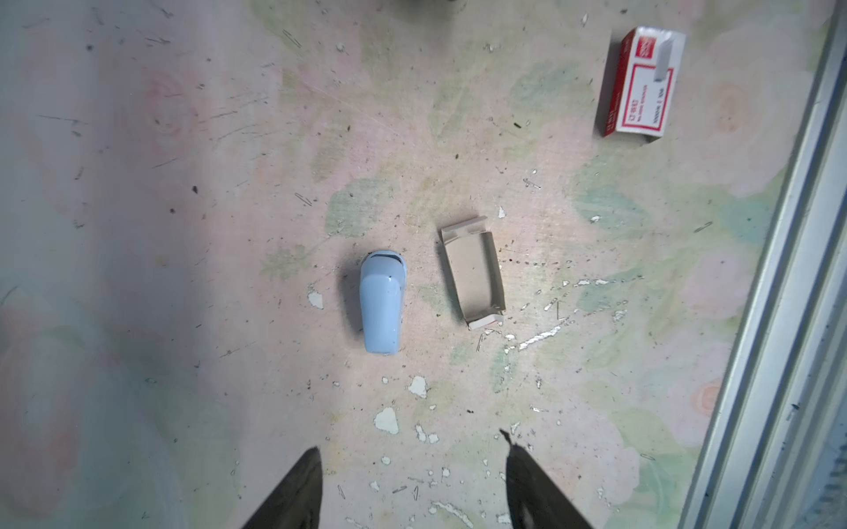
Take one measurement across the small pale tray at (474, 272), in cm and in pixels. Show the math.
Real span: about 3.3 cm
Opposite edges: (452, 279), (499, 265)
Span in the image = sqrt((499 - 452)^2 + (279 - 265)^2) = 49 px
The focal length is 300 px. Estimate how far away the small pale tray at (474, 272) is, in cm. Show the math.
Depth = focal length * real span / span in the image = 300 * 3.3 / 49 = 20.2 cm
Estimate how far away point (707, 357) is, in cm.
21.9
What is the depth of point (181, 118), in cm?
18.5
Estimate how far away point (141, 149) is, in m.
0.188
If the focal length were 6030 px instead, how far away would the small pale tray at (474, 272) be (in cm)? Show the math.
Depth = focal length * real span / span in the image = 6030 * 3.3 / 49 = 406.1 cm
